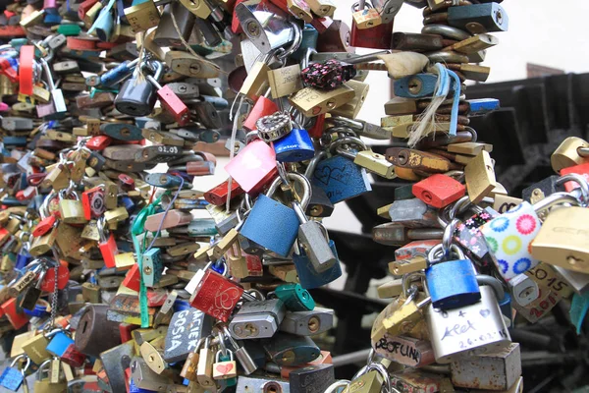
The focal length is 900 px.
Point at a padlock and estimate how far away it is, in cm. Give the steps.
Location: (516, 236)
Edges: (497, 266), (553, 195)
Span in the image = sqrt((553 - 497)^2 + (266 - 195)^2) = 90 px
Real span ≈ 6.5 cm
Depth = focal length * real span / span in the image = 900 * 6.5 / 90 = 65.0 cm
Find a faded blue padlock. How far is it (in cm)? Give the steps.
Location: (275, 218)
Edges: (261, 245), (298, 174)
Span in the image = sqrt((298 - 261)^2 + (245 - 174)^2) = 80 px
Real span ≈ 6.5 cm
Depth = focal length * real span / span in the image = 900 * 6.5 / 80 = 73.1 cm
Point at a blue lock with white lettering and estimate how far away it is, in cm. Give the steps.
Location: (452, 280)
Edges: (436, 246), (462, 306)
Span in the image = sqrt((462 - 436)^2 + (306 - 246)^2) = 65 px
Real span ≈ 4.7 cm
Depth = focal length * real span / span in the image = 900 * 4.7 / 65 = 65.1 cm
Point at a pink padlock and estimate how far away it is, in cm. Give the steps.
Location: (253, 166)
Edges: (240, 185), (268, 145)
Span in the image = sqrt((268 - 240)^2 + (185 - 145)^2) = 49 px
Real span ≈ 4.1 cm
Depth = focal length * real span / span in the image = 900 * 4.1 / 49 = 75.3 cm
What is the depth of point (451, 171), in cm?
73.7
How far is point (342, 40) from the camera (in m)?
0.814
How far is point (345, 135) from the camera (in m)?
0.820
